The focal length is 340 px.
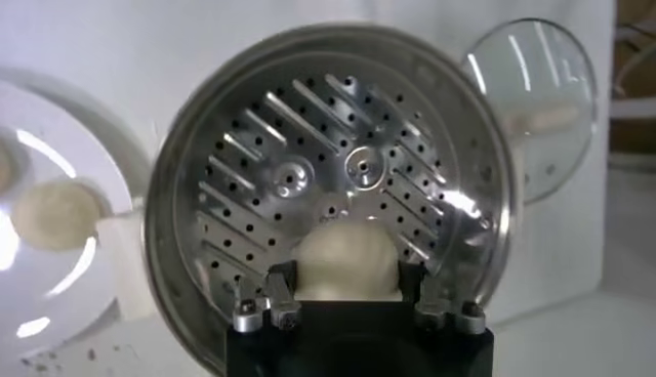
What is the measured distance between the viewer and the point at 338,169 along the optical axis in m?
0.310

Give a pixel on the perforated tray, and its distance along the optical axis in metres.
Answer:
(309, 174), 0.303 metres

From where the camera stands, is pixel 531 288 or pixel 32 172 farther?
pixel 531 288

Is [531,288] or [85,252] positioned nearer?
[85,252]

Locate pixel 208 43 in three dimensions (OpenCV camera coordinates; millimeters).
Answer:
(-147, -175, 399)

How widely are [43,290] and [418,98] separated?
483 mm

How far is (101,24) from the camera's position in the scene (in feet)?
1.212

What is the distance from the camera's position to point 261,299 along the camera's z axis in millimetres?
159

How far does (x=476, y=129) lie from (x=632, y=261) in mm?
715

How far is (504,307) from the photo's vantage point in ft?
1.941

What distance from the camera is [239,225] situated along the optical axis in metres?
0.297

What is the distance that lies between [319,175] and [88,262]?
317 mm

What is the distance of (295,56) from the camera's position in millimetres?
273

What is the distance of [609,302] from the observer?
2.004 ft

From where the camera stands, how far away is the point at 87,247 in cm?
40.1

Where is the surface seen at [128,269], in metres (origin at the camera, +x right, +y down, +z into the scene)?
(-0.142, 0.056, 0.233)

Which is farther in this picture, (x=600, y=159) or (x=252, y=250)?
(x=600, y=159)

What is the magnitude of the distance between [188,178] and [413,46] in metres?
0.200

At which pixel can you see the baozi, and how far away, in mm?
(345, 261), 218 mm
